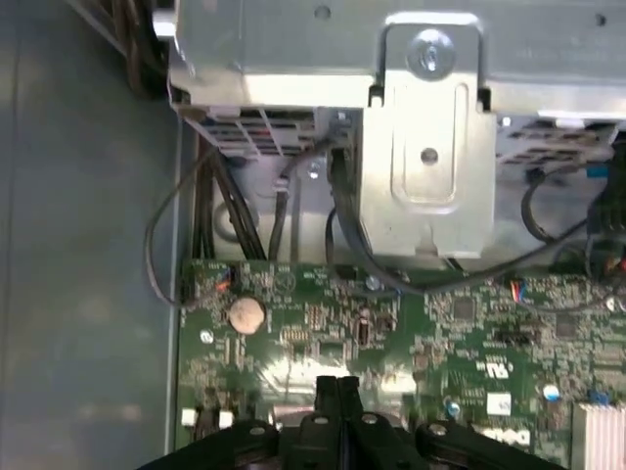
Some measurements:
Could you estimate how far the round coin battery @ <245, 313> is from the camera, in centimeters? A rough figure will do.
22
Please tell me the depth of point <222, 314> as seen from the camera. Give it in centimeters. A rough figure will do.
22
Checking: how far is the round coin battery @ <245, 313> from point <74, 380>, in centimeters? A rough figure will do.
10
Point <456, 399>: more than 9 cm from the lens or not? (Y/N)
Y.
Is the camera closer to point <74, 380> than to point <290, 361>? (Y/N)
Y.
